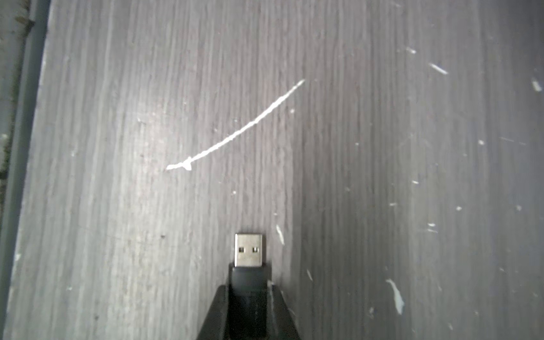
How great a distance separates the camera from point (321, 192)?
4.28 inches

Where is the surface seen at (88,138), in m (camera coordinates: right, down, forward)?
(-0.085, -0.014, 0.092)

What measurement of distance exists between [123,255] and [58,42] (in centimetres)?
9.9

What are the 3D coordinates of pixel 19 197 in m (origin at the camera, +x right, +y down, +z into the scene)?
(-0.120, 0.012, 0.090)

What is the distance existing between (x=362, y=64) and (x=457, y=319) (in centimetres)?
12.6

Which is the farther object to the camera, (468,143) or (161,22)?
(468,143)

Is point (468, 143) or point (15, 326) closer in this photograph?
point (15, 326)

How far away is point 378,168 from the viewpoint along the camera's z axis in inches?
4.52

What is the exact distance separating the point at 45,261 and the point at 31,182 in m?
0.034

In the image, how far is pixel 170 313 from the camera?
0.091 meters

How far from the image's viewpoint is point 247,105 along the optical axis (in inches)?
4.18

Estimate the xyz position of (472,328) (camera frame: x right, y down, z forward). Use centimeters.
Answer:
(9.6, 7.2, 11.5)

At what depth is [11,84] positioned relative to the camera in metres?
0.094

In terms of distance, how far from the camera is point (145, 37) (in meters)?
0.101

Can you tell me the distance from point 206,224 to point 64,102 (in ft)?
0.279

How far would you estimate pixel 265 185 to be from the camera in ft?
0.342

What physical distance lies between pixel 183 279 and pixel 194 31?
11.1 cm

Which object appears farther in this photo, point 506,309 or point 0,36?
point 506,309

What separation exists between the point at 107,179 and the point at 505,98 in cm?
20.8

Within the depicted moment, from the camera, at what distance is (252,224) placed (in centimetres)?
10.1

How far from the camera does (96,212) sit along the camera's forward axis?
9.0 cm
